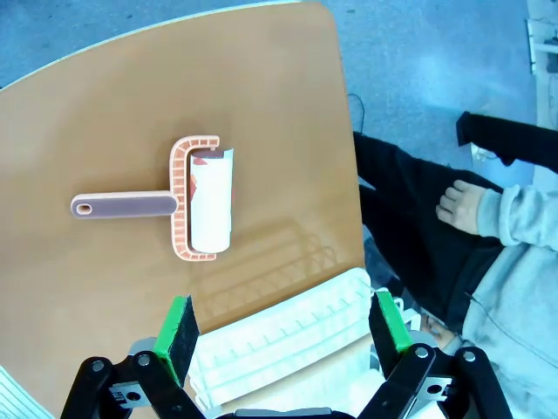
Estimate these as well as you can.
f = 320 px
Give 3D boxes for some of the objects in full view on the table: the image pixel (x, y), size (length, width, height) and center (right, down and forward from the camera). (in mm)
1. lint roller: [198, 202]; [166, 130, 50]; [-113, -22, 301] mm

